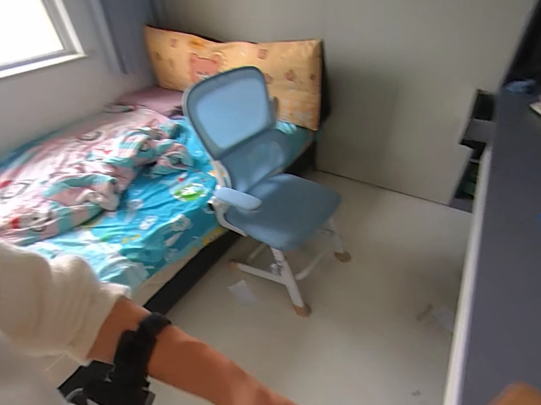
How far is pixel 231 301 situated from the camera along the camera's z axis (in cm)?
152.5

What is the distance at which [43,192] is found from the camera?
141.3 centimetres

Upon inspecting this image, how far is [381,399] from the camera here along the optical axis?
1.162 metres

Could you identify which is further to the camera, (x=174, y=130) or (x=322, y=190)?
(x=174, y=130)

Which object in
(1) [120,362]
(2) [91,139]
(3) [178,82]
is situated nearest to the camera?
(1) [120,362]

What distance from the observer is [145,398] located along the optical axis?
0.310 m

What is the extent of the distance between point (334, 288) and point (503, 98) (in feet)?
4.089

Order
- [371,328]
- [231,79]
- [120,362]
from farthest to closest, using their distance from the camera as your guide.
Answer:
[371,328] > [231,79] > [120,362]

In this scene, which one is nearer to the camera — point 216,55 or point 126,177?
point 126,177

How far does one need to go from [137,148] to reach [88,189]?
1.076 feet

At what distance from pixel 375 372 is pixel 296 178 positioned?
97.2cm

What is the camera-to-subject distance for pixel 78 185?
1334 millimetres

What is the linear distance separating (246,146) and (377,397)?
120.2 centimetres

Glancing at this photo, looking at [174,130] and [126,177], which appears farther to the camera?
[174,130]

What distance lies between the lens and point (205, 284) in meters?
1.561

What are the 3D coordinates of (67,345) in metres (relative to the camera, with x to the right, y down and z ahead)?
(-0.214, 0.150, 0.304)

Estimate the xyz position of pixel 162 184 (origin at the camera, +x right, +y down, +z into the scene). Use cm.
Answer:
(-53.6, -9.0, 144.2)

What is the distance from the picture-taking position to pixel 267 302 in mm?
1527

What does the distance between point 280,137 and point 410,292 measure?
1024 millimetres

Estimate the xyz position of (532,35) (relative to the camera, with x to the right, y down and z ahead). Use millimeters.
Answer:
(1185, -756, 1311)

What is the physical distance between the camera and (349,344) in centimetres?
135.9

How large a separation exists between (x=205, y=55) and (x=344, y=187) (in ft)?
4.485

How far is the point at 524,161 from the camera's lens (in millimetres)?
1023
